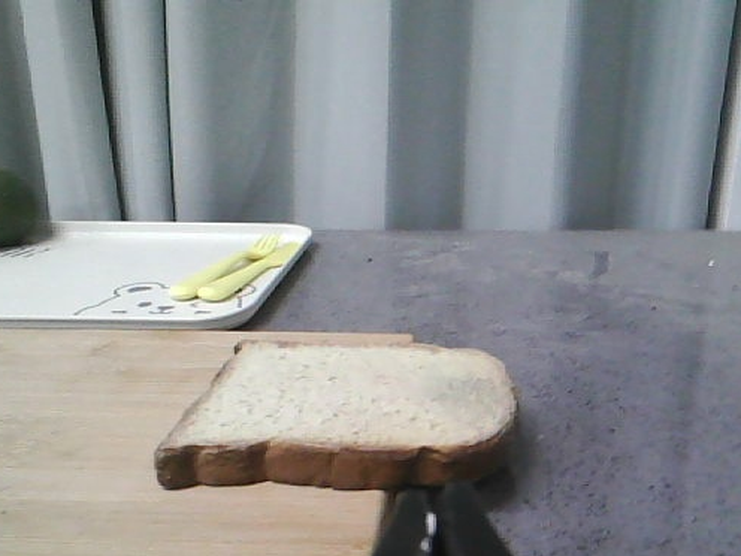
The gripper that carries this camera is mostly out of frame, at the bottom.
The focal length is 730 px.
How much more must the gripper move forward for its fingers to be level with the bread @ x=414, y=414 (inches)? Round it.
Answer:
Approximately 7 inches.
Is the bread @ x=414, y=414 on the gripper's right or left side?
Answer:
Left.
